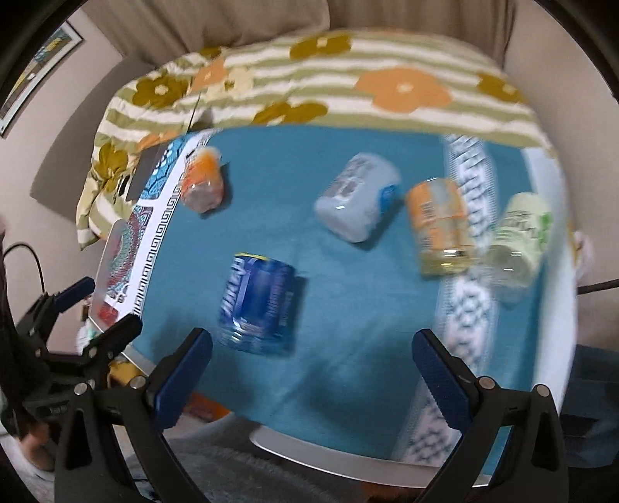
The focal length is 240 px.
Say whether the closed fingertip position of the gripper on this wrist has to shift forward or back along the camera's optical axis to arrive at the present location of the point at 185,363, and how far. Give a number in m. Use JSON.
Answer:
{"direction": "back", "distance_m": 0.050}

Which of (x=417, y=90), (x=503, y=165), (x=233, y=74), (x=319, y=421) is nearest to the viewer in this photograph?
(x=319, y=421)

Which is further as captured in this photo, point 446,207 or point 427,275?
point 427,275

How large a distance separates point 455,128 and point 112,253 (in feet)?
2.773

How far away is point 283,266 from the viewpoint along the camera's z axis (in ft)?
0.712

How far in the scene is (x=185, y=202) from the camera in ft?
0.916

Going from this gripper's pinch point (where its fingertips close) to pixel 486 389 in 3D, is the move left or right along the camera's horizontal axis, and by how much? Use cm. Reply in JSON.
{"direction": "right", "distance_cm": 6.2}

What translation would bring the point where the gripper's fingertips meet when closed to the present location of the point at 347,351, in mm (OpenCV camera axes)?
(35, 51, 95)

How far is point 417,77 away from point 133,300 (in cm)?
94.8

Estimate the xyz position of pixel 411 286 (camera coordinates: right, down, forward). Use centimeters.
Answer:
(10.2, 2.4, 22.9)

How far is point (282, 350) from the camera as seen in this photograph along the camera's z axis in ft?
0.773

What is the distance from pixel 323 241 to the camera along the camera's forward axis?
261mm

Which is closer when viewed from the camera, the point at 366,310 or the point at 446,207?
the point at 446,207

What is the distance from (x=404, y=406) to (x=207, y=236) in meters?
0.311

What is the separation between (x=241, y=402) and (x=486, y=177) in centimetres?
40.7

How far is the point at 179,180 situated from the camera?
352 mm

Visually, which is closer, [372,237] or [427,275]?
[427,275]

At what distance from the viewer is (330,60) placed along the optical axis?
646 mm

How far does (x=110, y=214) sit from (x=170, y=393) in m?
1.069

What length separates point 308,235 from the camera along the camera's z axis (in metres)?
0.266

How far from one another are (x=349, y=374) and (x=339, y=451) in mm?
92

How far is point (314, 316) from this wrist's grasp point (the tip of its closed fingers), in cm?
11.3

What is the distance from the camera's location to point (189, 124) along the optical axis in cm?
75.2

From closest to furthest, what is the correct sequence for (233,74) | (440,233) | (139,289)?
(440,233) < (139,289) < (233,74)

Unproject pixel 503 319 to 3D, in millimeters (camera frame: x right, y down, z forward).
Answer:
(210, 61, 191)

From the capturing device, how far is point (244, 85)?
29.43 inches

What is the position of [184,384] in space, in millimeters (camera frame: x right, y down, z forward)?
(-51, 49, 77)
